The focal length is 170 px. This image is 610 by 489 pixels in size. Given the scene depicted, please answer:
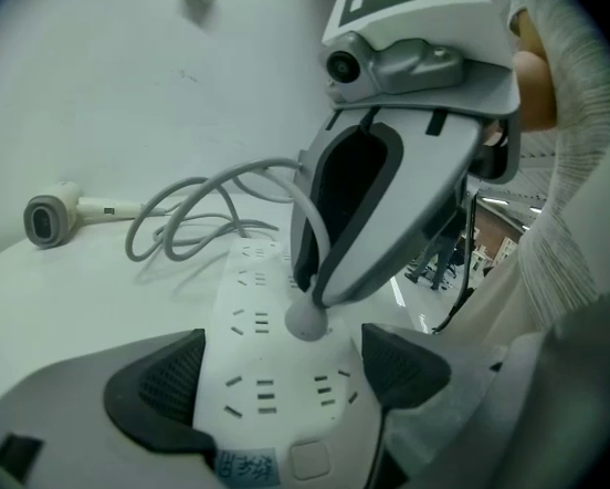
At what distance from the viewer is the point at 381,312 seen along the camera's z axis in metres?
0.166

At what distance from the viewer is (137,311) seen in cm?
8.5

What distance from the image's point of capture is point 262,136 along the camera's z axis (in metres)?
0.625

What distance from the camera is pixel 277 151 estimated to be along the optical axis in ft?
2.611

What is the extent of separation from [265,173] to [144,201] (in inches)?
15.36

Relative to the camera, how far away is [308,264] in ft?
0.285

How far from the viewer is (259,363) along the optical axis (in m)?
0.061

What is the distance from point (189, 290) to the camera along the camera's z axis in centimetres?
12.4

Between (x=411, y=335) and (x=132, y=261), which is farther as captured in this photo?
(x=132, y=261)

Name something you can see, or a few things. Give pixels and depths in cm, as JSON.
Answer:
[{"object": "round plug", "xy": [307, 320], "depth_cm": 8.8}, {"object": "power strip", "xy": [249, 340], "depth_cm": 7.0}]

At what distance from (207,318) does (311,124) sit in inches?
49.31

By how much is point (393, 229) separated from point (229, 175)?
0.270 feet

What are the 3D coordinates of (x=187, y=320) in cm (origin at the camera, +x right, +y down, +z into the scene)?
(-8.7, 5.7, 9.9)

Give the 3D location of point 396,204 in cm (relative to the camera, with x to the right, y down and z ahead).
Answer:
(2.9, -1.3, 5.0)

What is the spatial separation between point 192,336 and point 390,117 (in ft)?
0.431

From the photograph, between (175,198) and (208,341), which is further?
(175,198)

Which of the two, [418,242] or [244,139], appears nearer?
[418,242]

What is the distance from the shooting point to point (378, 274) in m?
0.052
